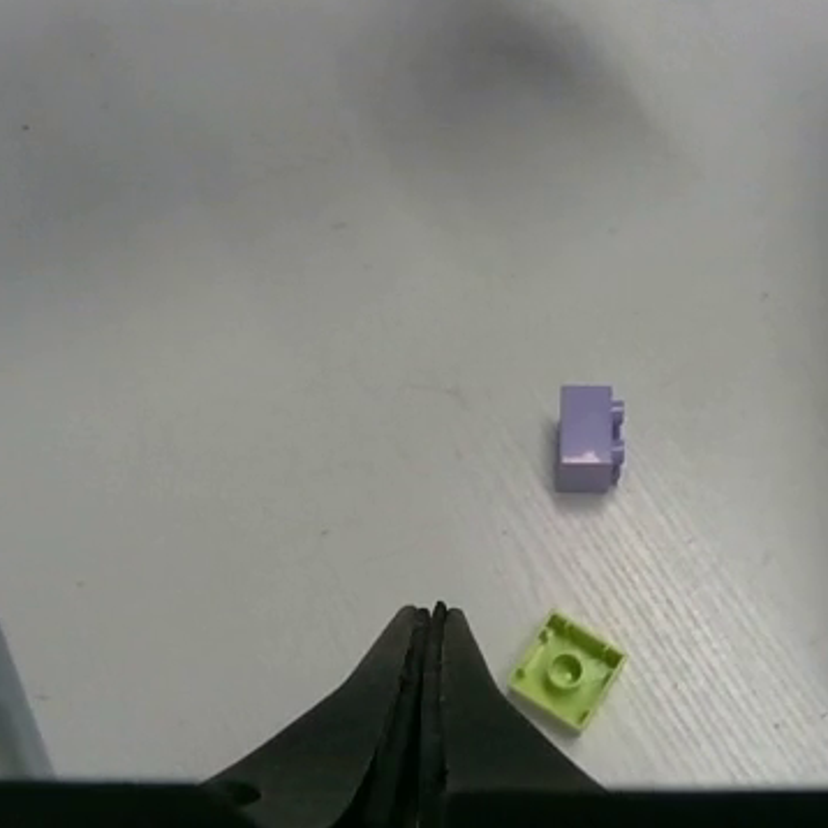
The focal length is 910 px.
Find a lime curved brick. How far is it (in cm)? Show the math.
Location: (565, 676)
Edge pixels: (544, 708), (591, 633)
Size in pixels = sqrt((591 - 544)**2 + (708 - 633)**2) = 89 px
Real size ~ 3.2 cm
Depth = focal length * real size / size in pixels = 910 * 3.2 / 89 = 32.7 cm
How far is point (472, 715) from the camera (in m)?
0.098
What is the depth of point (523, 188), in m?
0.404
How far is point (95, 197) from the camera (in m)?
0.426
